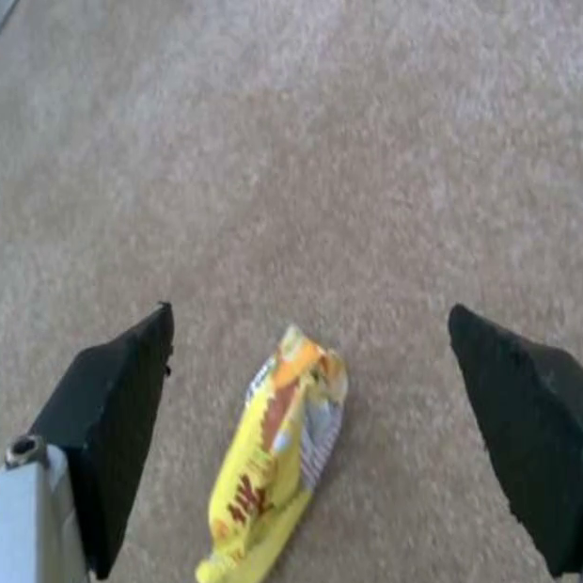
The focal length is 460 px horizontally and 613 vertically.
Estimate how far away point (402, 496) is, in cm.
21.6
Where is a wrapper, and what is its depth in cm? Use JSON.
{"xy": [280, 452], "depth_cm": 20.8}
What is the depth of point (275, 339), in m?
0.281
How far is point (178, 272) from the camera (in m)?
0.343
